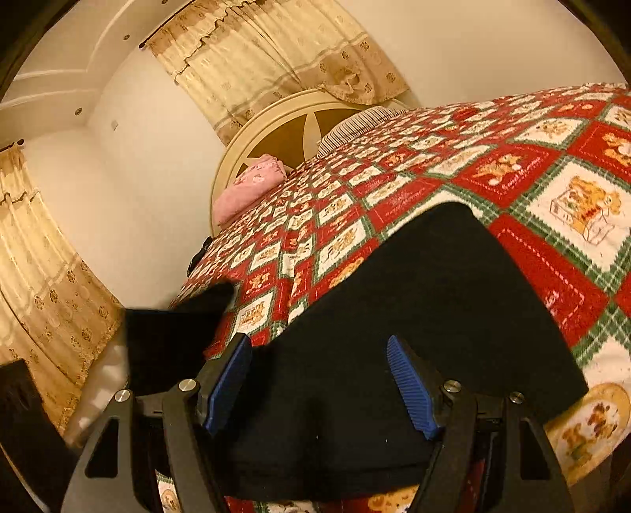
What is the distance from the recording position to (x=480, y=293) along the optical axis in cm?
10.8

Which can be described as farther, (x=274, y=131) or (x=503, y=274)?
(x=274, y=131)

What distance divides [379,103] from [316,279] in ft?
5.777

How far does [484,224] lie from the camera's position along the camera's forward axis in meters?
0.135

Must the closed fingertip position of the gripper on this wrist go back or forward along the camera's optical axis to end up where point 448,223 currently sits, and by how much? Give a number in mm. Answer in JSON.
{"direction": "forward", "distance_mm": 26}

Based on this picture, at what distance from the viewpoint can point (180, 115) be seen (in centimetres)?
149.5

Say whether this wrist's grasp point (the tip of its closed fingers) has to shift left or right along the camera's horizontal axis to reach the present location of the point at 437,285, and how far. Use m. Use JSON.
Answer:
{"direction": "right", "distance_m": 0.068}

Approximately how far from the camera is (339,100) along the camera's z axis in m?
1.456

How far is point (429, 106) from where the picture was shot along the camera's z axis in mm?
1456

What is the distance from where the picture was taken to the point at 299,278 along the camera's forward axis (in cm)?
32.3

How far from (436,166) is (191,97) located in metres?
2.103

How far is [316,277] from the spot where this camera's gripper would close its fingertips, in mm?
152

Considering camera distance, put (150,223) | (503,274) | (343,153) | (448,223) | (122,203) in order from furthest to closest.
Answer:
(150,223), (122,203), (343,153), (448,223), (503,274)

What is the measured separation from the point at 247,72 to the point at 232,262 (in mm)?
1707

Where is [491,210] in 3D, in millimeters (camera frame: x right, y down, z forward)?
(123, -43, 136)

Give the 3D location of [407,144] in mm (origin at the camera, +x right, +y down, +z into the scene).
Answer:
(230, -328, 534)

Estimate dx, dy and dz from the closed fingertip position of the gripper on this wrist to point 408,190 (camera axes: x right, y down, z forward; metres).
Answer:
(0.109, -0.136, 0.143)

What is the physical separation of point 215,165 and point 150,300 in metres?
1.224

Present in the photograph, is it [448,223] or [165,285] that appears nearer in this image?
[448,223]

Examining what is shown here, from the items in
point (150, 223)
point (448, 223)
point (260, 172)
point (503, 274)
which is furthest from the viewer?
point (150, 223)

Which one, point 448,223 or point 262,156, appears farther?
point 262,156

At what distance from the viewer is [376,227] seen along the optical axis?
254 mm

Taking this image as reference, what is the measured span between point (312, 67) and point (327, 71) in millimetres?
118

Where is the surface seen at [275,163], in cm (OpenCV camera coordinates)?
(-28.8, -72.0, 149.0)

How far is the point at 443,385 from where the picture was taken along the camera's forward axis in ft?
0.225

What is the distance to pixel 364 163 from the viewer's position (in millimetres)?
619

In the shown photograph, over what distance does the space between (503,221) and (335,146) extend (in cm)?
143.6
